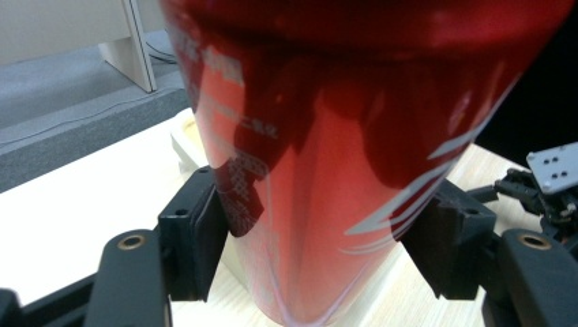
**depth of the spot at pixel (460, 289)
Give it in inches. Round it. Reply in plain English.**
The depth is 3 inches.

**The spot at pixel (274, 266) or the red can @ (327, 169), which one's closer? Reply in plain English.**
That would be the red can @ (327, 169).

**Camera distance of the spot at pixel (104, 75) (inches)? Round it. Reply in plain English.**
About 68 inches.

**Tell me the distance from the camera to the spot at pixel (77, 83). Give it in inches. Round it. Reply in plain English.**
I'd say 65 inches.

